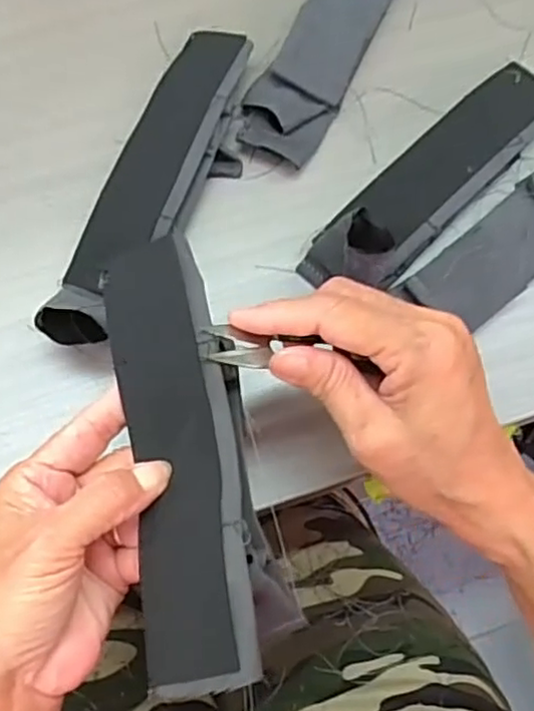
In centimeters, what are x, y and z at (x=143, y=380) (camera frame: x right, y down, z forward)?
(-5.4, 1.1, 28.6)

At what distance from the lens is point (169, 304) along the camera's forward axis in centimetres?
29.1

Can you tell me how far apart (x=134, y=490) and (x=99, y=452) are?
0.03 m

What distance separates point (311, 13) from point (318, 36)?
1.7 centimetres

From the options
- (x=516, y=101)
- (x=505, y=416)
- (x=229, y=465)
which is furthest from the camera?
(x=516, y=101)

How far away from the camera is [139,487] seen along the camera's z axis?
0.855 feet

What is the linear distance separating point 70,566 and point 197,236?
21.5cm

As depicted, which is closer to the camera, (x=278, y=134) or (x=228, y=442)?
(x=228, y=442)

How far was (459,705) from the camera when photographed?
37.8 centimetres

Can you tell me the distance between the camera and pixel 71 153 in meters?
0.40

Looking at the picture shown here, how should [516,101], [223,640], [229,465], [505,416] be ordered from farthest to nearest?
[516,101], [505,416], [229,465], [223,640]

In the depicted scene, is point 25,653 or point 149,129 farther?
point 149,129

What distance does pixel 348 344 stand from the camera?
27.0cm

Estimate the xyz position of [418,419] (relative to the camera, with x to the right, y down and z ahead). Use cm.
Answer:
(5.7, 2.5, 26.1)

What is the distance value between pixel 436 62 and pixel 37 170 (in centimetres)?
25.9

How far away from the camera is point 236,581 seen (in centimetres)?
23.9

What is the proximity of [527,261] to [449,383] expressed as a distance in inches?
6.75

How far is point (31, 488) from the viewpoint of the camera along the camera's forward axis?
26.8cm

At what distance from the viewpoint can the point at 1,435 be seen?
13.78 inches

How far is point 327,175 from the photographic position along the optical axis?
0.42 meters

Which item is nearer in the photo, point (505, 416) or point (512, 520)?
point (512, 520)

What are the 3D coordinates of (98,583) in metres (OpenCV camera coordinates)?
(-0.072, 0.097, 0.274)

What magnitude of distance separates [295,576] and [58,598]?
0.23 metres
